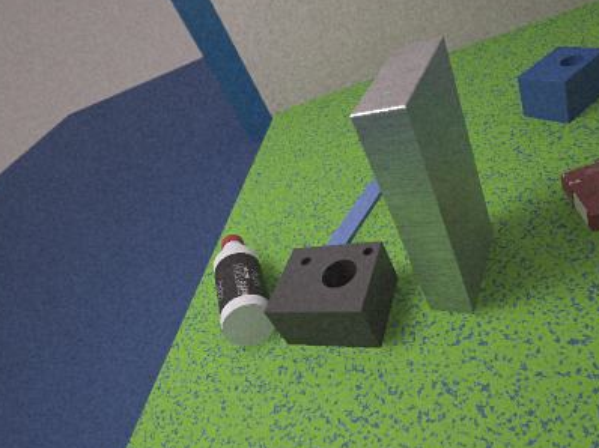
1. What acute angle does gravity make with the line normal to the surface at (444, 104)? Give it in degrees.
~90 degrees.
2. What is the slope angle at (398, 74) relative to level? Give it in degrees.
~0 degrees.
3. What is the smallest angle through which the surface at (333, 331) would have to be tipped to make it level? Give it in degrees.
~90 degrees.
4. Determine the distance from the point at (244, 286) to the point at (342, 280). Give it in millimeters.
~104 mm.
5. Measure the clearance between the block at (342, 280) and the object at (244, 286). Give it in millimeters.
~11 mm.
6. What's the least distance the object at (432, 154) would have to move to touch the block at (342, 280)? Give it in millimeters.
~40 mm.
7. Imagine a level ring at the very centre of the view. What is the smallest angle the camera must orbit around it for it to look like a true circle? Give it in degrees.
~57 degrees.
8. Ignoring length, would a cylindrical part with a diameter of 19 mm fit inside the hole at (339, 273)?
Yes.
